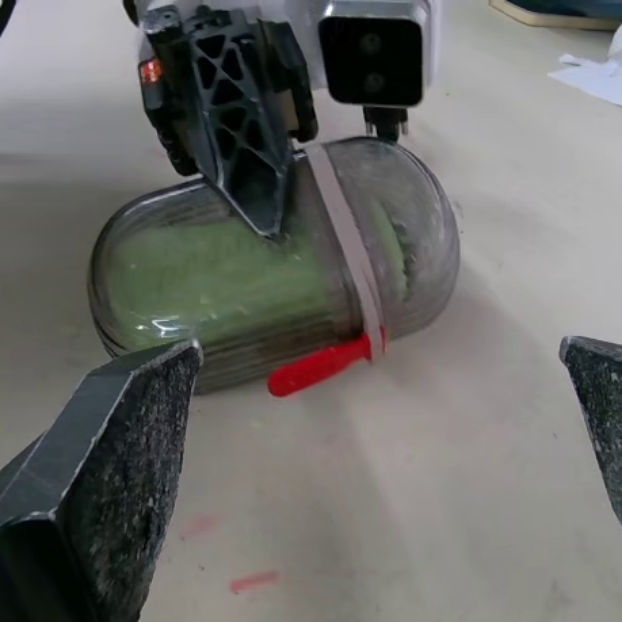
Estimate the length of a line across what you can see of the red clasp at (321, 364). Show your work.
Real size ≈ 3.3 cm
Edges: (269, 387), (370, 344)
Apparent size = √((370 - 269)² + (387 - 344)²) = 110 px
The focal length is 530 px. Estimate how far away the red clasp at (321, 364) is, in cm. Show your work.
Distance = focal length · real size / apparent size = 530 · 3.3 / 110 = 15.9 cm
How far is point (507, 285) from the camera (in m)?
0.235
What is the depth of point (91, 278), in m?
0.157
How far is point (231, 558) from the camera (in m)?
0.131
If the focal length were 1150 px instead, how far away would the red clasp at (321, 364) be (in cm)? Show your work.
Distance = focal length · real size / apparent size = 1150 · 3.3 / 110 = 34.5 cm
